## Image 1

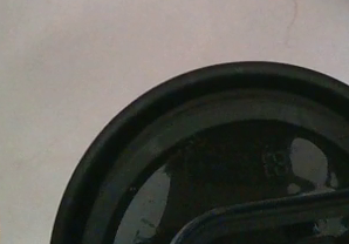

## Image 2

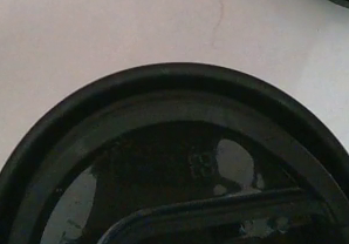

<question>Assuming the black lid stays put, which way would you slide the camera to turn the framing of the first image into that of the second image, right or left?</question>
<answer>right</answer>
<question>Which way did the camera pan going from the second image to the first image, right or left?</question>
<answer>left</answer>
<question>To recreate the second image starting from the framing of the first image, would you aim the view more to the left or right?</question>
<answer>right</answer>
